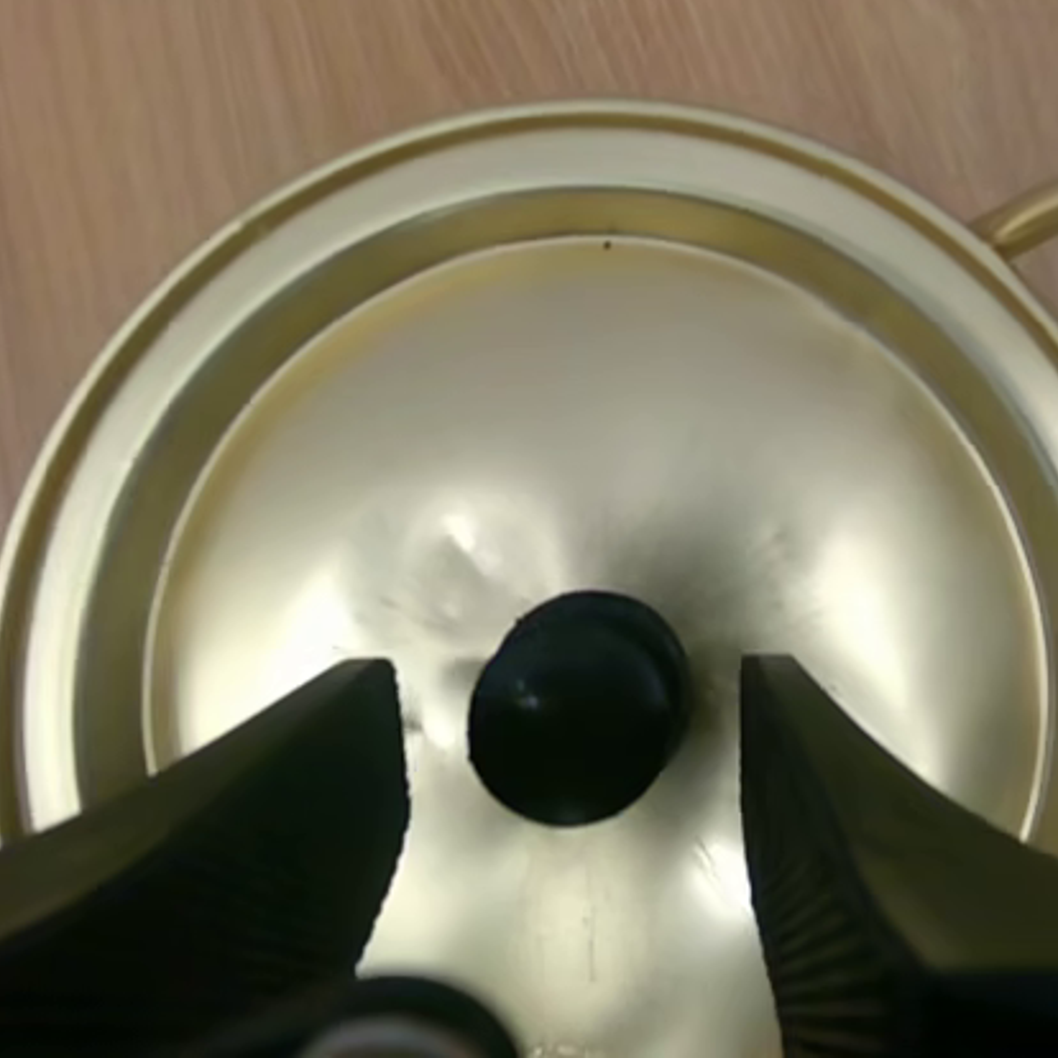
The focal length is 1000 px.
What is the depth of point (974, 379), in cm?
14.4
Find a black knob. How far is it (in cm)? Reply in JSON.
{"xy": [576, 719], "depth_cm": 11.4}
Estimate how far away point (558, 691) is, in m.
0.11
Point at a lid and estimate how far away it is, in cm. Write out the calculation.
Position in the image: (663, 356)
Edge pixels: (482, 996), (813, 146)
Size in the image = √((813 - 482)² + (996 - 146)²) = 912 px
Physical size ≈ 13.1 cm
Depth = focal length × physical size / size in the image = 1000 × 13.1 / 912 = 14.4 cm
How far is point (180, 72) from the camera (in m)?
0.22
